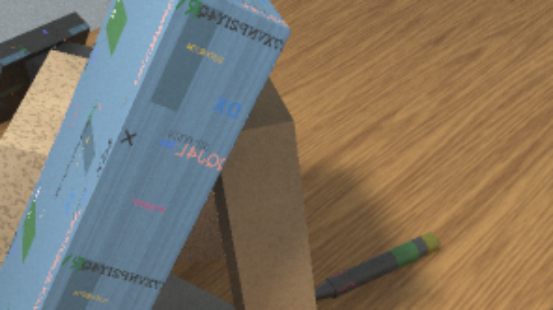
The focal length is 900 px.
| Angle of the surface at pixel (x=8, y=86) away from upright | 36° |
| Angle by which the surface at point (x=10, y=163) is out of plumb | 0° |
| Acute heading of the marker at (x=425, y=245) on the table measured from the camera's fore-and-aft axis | 63° |
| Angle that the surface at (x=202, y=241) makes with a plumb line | 0° |
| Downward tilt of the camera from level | 27° |
